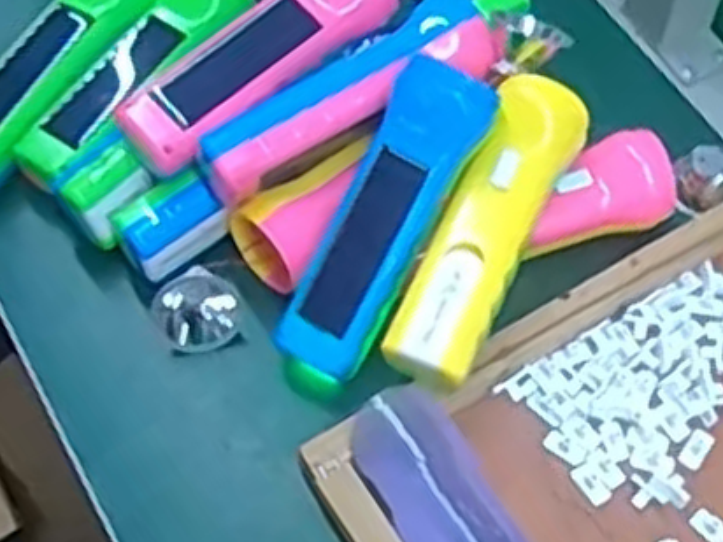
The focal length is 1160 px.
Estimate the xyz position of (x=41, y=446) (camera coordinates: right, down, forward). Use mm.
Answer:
(-272, 149, 992)

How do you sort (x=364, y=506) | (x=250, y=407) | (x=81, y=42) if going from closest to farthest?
1. (x=364, y=506)
2. (x=250, y=407)
3. (x=81, y=42)

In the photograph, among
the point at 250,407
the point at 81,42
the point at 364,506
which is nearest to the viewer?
the point at 364,506

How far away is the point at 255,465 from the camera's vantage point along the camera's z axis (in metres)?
0.551

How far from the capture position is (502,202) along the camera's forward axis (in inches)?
21.57

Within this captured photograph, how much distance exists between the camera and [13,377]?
40.14 inches

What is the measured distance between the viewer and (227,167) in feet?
1.814

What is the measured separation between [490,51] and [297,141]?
0.357 feet

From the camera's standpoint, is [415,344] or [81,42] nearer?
[415,344]

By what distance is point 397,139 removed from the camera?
550 mm

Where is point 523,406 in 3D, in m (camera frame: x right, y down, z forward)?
(0.079, 0.066, 0.559)

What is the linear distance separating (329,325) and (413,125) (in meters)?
0.102

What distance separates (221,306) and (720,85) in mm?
323

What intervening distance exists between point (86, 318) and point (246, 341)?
0.295 feet

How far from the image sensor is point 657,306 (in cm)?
57.9

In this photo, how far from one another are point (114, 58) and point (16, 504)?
477 mm

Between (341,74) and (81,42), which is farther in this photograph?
(81,42)

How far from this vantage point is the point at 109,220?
1.939 ft

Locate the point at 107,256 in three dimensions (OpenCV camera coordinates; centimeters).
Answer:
(-13.5, -0.7, 62.5)

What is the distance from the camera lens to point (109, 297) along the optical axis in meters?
0.621

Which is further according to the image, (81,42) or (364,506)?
(81,42)

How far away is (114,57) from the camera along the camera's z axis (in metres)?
0.642

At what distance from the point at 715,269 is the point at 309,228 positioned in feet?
0.692
